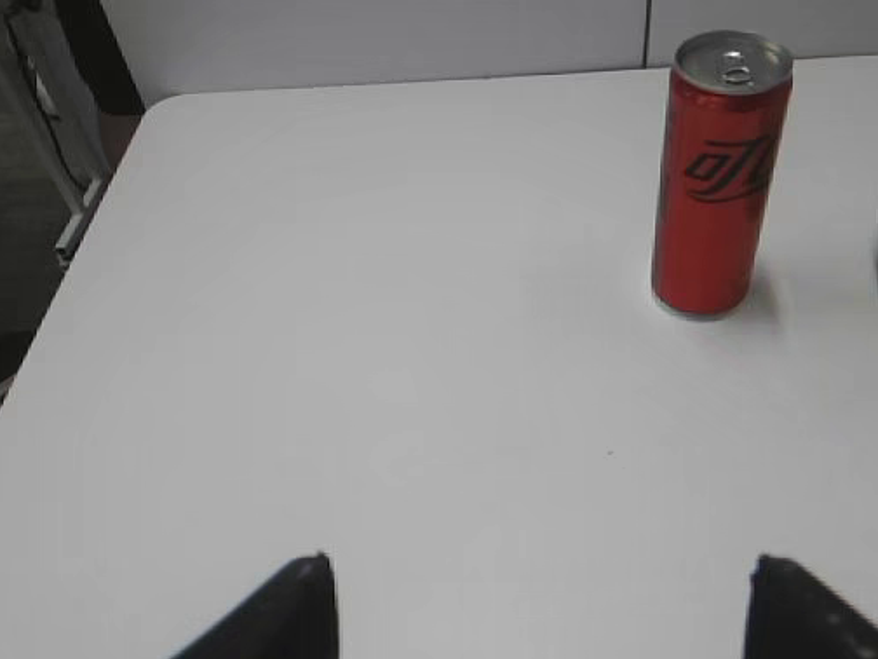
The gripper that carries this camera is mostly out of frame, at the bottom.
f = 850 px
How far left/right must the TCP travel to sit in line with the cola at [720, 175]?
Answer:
3.6 inches to the right
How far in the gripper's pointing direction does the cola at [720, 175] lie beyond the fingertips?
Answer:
about 12.8 inches
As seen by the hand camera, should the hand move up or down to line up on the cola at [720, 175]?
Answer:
up
